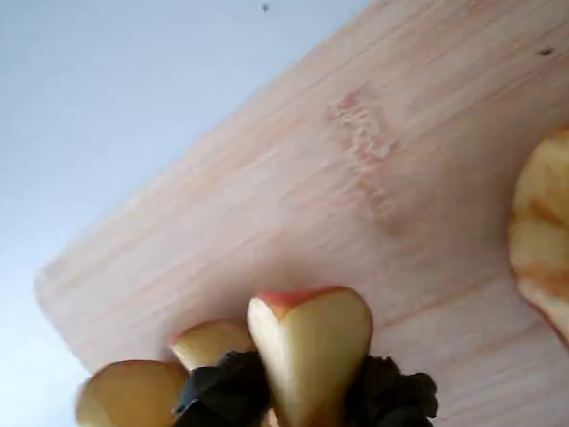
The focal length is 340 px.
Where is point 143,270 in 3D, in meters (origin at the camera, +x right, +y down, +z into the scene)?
(-0.071, 0.029, 0.167)

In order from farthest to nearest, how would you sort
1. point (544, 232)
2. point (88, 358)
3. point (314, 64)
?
point (88, 358), point (314, 64), point (544, 232)

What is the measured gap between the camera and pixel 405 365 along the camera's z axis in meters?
0.151

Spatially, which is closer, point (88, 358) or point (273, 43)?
point (273, 43)

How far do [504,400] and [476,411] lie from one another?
13 millimetres

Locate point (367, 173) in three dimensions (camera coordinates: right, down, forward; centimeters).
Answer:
(3.3, -1.6, 14.0)

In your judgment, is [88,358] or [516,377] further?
[88,358]

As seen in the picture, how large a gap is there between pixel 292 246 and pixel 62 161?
4.77 inches

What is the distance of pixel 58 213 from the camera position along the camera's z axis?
0.170 metres

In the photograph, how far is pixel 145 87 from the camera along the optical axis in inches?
5.90

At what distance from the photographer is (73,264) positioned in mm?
174

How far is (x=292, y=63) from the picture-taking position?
0.138m

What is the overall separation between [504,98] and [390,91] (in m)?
0.039

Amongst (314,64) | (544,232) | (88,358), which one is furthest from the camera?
(88,358)

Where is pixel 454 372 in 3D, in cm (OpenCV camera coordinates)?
(7.3, 6.8, 14.8)

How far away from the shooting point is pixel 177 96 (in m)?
0.148

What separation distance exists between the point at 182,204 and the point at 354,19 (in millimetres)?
103

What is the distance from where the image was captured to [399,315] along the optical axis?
0.484 feet

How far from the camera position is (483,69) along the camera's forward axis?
0.411 feet

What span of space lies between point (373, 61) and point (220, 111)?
0.064 meters

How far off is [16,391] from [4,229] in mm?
106

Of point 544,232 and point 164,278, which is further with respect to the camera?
point 164,278

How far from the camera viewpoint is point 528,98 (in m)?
0.125
